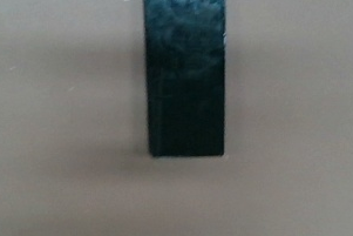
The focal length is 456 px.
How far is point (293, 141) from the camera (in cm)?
43.8
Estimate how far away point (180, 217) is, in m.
0.45
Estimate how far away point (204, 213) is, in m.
0.45
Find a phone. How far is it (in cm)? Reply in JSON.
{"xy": [186, 69], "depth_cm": 40.4}
